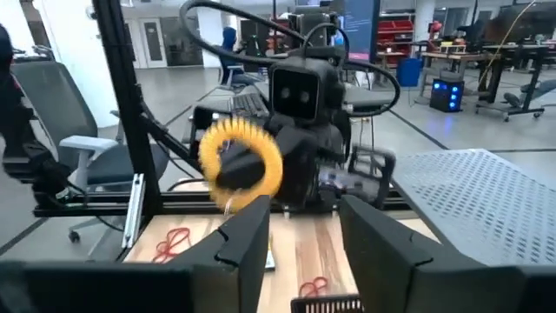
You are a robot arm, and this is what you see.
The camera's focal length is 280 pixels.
Query: how much further is the spot at (407, 149) than the spot at (279, 243) from the cam
I need it in m. Tell me briefly.
Result: By about 2.46 meters.
Query: Is the distance from the camera to the spot at (501, 86) smaller than the distance from the camera to the spot at (224, 157)?
Result: no
Query: Could you tell me how far apart the spot at (14, 211) and the spot at (532, 49) really are? I need it in m. Tell me briefly.
Result: approx 5.77 meters
Query: quick check: the spot at (14, 211) or the spot at (49, 154) closer to cam? Answer in a sentence.
Result: That would be the spot at (49, 154).
Query: Need depth of the spot at (532, 49) from the camera. I need it in m. Tell me briefly.
Result: Depth: 3.61 meters.
Query: What is the Euclidean distance between the spot at (224, 157) and the spot at (501, 86)? I need it in m. Tell me briefly.
Result: Approximately 6.00 meters.
Query: In three-dimensional space, how far apart are the spot at (279, 243) and the spot at (49, 154)? I need it in m. Tell me briefly.
Result: approx 0.55 meters
